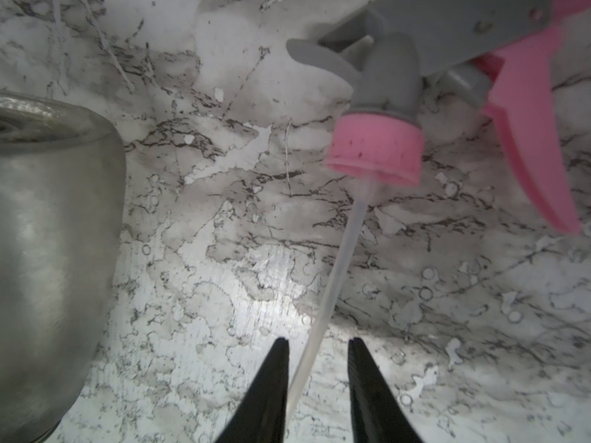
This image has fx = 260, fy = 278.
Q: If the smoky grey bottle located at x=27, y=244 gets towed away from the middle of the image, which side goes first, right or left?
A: left
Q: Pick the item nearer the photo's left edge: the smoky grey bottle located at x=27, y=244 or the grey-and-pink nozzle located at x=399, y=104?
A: the smoky grey bottle
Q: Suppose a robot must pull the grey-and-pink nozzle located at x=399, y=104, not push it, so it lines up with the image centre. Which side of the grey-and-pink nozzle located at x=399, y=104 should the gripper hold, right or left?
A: left
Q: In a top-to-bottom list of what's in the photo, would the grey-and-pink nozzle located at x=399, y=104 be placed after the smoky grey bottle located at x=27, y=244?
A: no
